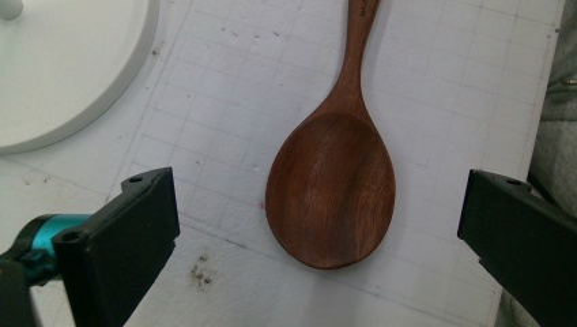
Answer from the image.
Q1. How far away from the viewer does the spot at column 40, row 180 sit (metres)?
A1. That's 0.198 metres.

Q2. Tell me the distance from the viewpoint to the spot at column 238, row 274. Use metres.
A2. It's roughly 0.179 metres from the lens.

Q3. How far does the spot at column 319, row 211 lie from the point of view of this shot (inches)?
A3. 6.8 inches or so.

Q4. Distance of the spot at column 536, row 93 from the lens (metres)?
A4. Approximately 0.188 metres.

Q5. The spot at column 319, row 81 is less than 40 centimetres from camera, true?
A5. Yes

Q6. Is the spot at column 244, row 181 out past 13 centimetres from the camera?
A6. Yes

